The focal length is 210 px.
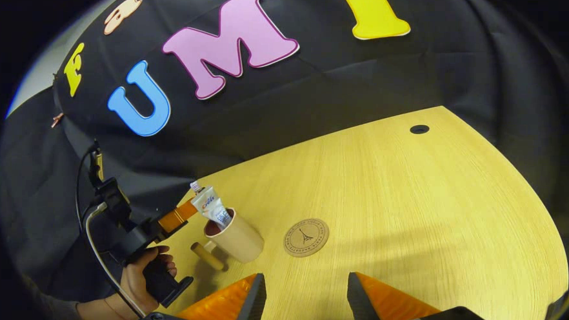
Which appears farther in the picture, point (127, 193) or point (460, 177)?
point (127, 193)

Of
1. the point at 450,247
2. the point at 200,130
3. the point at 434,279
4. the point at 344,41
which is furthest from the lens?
the point at 200,130

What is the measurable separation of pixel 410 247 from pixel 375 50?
52.8cm

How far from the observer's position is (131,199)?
0.849m

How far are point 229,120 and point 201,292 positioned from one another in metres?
0.573

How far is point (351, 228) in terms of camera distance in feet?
0.964

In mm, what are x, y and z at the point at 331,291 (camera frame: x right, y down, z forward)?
(58, 188, 209)

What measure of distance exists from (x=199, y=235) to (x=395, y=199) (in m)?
0.487

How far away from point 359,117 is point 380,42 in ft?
0.916

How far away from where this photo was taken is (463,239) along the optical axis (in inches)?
6.52

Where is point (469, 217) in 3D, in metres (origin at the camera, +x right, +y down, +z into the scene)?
(0.248, 0.077, 0.185)

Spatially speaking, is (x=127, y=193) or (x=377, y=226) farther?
(x=127, y=193)

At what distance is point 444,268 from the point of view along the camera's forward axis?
0.152 m

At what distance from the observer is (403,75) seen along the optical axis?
0.473 metres

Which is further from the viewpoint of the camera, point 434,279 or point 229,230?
point 229,230

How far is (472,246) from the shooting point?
0.488ft

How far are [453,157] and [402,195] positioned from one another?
150 mm

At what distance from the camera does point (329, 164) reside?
499 millimetres

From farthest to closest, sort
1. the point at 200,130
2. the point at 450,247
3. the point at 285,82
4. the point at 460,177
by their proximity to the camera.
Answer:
the point at 200,130 → the point at 285,82 → the point at 460,177 → the point at 450,247

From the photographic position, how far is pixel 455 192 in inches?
9.25

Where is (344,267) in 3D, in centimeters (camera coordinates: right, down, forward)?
(7.9, 16.3, 23.6)

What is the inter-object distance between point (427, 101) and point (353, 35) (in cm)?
31.2

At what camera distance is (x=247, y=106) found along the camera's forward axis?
2.062ft
